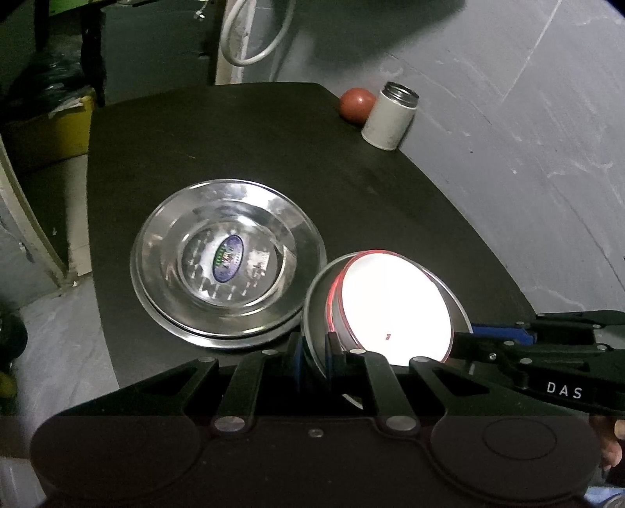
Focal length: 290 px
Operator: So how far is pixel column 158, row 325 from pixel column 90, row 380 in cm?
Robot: My estimate is 86.0 centimeters.
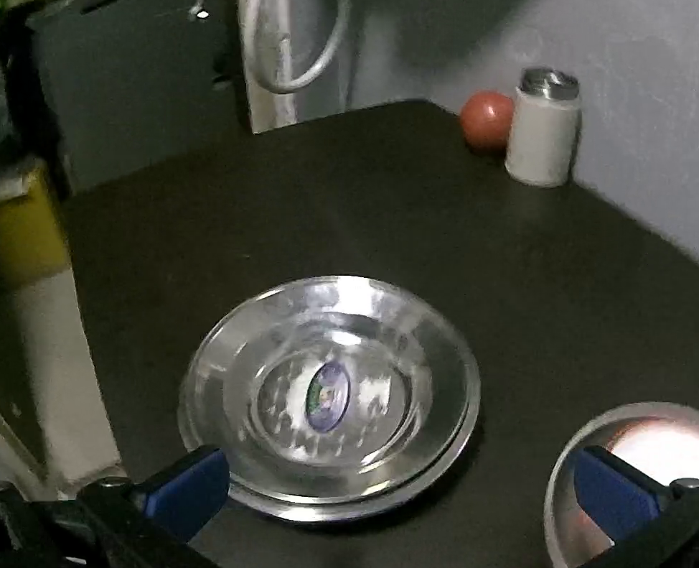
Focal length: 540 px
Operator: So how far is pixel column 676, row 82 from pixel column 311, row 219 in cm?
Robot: My estimate is 34.2 centimeters.
